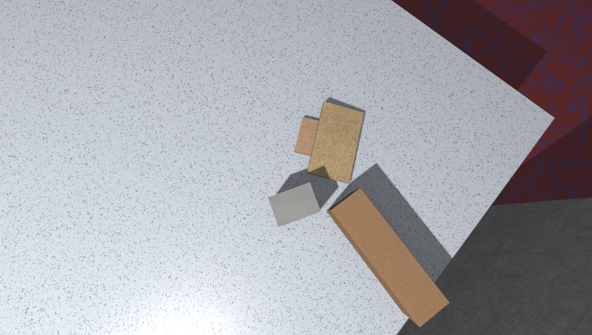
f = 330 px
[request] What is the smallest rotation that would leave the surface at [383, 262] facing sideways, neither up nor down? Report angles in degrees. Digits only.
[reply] 90
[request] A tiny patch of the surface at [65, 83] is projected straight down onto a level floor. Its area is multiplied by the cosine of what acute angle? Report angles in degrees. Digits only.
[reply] 0
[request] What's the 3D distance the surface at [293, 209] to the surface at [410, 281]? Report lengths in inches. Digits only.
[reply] 8.2
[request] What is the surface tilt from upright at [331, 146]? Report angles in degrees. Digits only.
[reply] 81
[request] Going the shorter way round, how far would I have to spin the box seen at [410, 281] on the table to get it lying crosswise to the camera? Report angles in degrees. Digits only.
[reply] 53
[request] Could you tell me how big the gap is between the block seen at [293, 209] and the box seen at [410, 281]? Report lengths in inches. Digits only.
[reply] 0.6
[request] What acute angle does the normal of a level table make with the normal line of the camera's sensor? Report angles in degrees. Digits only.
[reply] 9
